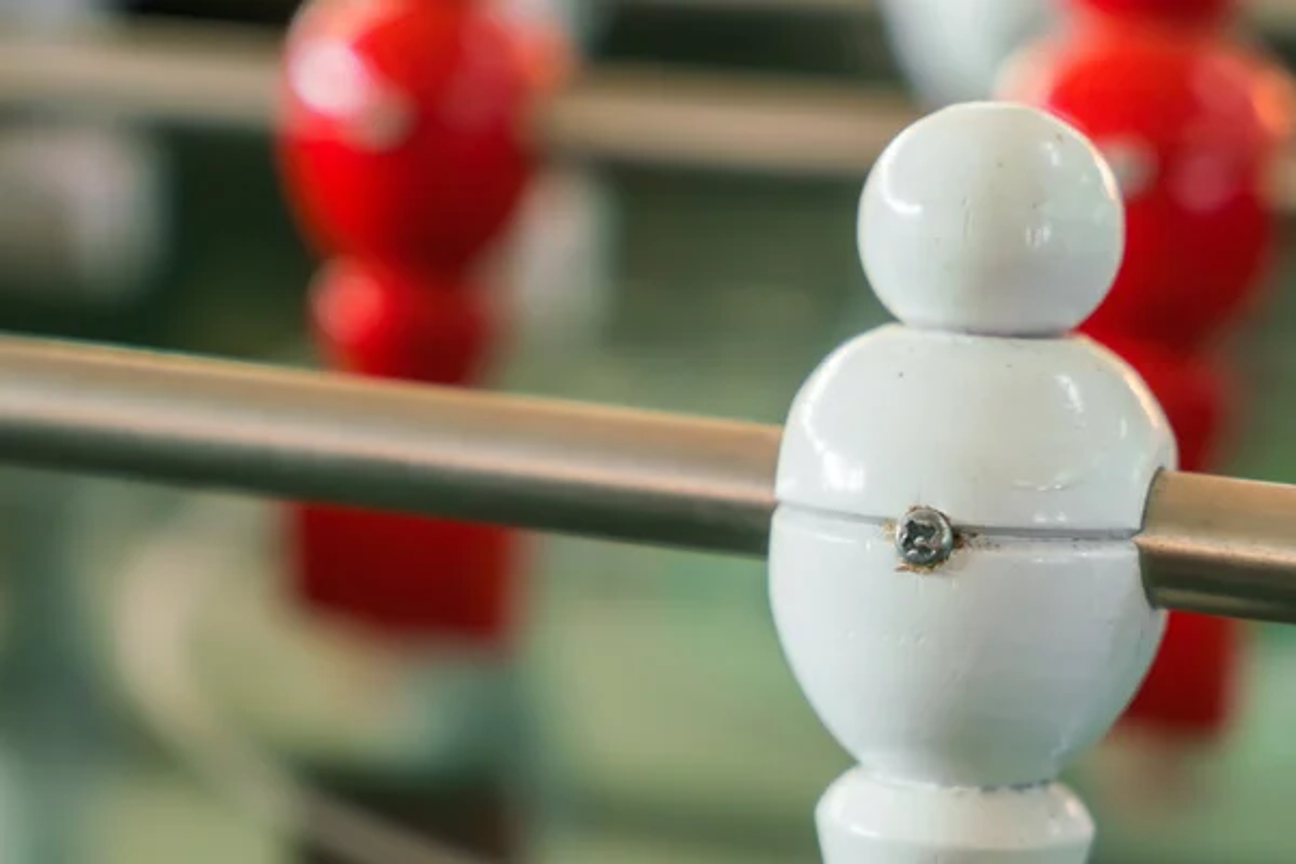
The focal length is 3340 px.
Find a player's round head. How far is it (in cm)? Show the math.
Position in the image: (992, 223)
Edges: (860, 217), (1124, 230)
Size in pixels = √((1124 − 860)² + (230 − 217)²) = 264 px
Actual size ≈ 2.3 cm
Depth = focal length × actual size / size in pixels = 3340 × 2.3 / 264 = 29.1 cm
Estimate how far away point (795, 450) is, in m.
0.293
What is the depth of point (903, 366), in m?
0.288
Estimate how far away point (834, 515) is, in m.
0.289
